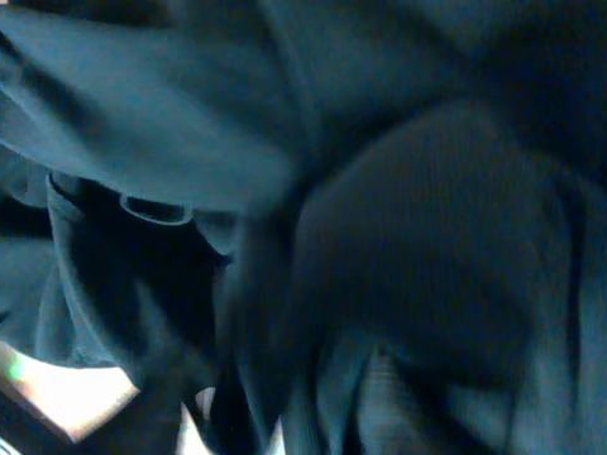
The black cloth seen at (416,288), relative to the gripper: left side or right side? right
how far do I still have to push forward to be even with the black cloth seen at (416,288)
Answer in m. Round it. approximately 0.02m
